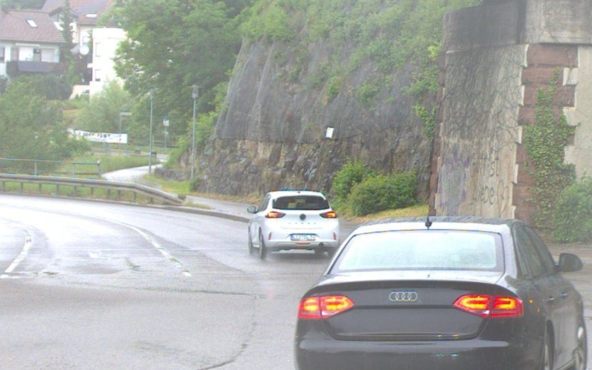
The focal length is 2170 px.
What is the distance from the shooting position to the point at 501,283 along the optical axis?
556 inches

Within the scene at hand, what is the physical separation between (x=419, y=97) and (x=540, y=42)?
56.3 ft

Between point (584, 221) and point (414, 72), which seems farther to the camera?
point (414, 72)

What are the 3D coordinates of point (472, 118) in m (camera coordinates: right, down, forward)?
(4.43, -1.64, 54.53)

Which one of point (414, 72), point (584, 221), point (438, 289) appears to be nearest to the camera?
point (438, 289)

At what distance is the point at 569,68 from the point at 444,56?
17715mm

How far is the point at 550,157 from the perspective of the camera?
156 ft

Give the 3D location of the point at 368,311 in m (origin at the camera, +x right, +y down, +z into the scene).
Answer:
(0.47, 0.82, 14.17)

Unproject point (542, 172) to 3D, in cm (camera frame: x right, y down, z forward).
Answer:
(544, -26, 4789)

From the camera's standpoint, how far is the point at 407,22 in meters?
68.9

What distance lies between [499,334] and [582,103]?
34.3 m

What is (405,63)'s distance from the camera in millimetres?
68142

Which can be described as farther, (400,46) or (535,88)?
(400,46)

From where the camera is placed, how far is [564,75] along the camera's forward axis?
47767mm

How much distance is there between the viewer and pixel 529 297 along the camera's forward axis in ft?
46.4

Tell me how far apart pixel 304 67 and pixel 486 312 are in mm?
64896

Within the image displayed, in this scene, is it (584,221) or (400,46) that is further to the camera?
(400,46)

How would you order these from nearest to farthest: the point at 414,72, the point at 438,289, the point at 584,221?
the point at 438,289 → the point at 584,221 → the point at 414,72

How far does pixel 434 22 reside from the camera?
67729 millimetres

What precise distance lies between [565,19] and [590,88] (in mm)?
1625

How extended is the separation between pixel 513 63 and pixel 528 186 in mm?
3503

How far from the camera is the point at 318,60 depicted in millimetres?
77976

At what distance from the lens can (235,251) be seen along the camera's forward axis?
14.1 m
